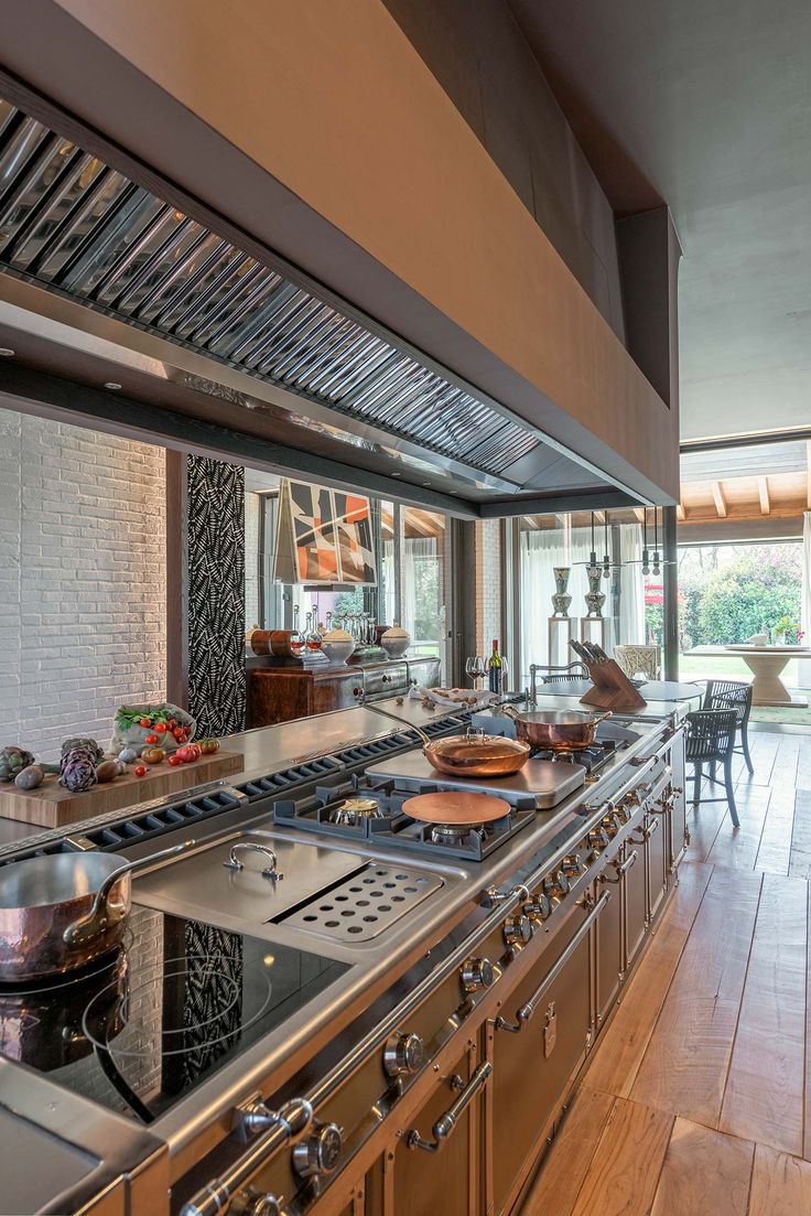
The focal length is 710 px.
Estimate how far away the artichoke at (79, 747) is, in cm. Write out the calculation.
Edge pixels: (61, 746), (104, 752)
Real size ≈ 10.4 cm
Size in the image = sqrt((104 - 61)^2 + (752 - 746)^2) = 43 px
Distance = focal length * real size / size in the image = 710 * 10.4 / 43 = 171.7 cm
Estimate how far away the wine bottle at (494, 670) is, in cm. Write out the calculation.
Edge pixels: (495, 639), (495, 694)
Real size ≈ 29.7 cm
Size in the image = 694 - 639 = 55 px
Distance = focal length * real size / size in the image = 710 * 29.7 / 55 = 383.4 cm
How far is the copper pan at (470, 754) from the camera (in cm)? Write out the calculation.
Edge pixels: (423, 753), (529, 753)
Real size ≈ 30.7 cm
Size in the image = 529 - 423 = 106 px
Distance = focal length * real size / size in the image = 710 * 30.7 / 106 = 205.6 cm
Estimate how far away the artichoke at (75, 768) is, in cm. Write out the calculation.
Edge pixels: (77, 748), (77, 793)
Real size ≈ 10.2 cm
Size in the image = 793 - 748 = 45 px
Distance = focal length * real size / size in the image = 710 * 10.2 / 45 = 160.9 cm
